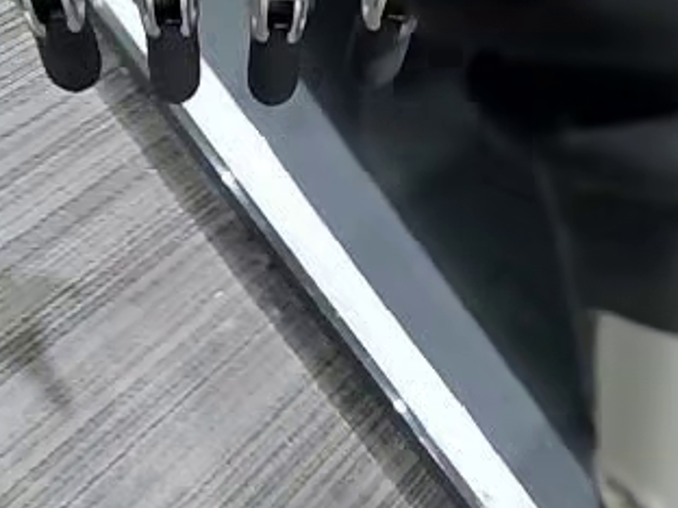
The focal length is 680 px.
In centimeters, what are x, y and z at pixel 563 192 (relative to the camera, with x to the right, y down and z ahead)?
(1.6, -0.4, 5.1)

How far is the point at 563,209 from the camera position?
5.1 centimetres

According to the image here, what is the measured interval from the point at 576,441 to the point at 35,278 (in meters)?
0.515

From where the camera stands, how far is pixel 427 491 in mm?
750

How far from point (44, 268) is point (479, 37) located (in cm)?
60.6

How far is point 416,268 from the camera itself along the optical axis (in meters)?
0.600

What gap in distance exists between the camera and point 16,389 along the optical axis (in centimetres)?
57.3

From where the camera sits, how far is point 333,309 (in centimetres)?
55.7

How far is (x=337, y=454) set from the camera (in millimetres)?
708

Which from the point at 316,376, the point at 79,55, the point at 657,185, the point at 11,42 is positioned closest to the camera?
the point at 657,185

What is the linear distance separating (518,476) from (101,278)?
41.4cm

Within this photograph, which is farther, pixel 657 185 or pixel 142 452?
pixel 142 452

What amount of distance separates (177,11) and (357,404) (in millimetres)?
605

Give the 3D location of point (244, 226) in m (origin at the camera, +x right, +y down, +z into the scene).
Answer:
(-0.097, -0.028, 0.697)

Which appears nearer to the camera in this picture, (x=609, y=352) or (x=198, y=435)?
(x=609, y=352)

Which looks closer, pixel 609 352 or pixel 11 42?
pixel 609 352

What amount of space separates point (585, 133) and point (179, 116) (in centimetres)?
51.8

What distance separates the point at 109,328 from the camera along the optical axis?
2.025 feet

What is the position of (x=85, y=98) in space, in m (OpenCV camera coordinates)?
(-0.244, -0.151, 0.639)

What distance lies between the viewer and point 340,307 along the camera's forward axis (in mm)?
560

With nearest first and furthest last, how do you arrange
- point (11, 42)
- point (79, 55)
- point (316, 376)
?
1. point (79, 55)
2. point (11, 42)
3. point (316, 376)

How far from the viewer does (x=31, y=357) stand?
58.3 centimetres

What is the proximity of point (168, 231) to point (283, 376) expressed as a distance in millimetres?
188
